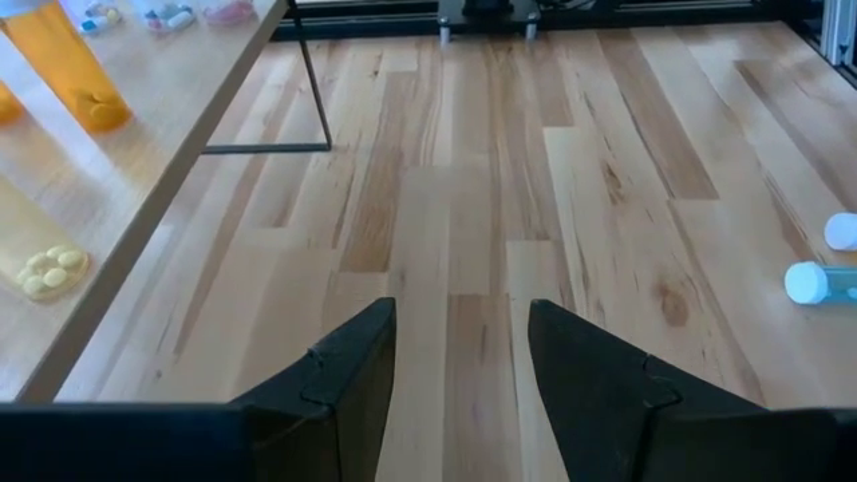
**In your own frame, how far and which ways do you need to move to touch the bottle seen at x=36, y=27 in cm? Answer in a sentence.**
I can touch the bottle seen at x=36, y=27 with my fingertips by moving 16.7 centimetres to the left, 7.8 centimetres up and 9.3 centimetres forward.

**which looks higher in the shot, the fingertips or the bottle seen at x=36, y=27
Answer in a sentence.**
In the shot, the bottle seen at x=36, y=27 appears higher than the fingertips.

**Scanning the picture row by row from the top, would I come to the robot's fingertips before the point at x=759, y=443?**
Yes.

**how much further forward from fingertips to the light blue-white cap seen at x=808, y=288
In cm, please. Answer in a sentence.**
For the fingertips to be even with the light blue-white cap seen at x=808, y=288, the arm must advance 15.4 centimetres.

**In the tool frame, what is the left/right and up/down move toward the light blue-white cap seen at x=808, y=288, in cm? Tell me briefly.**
You'd move 23.1 centimetres to the right and 6.5 centimetres down.

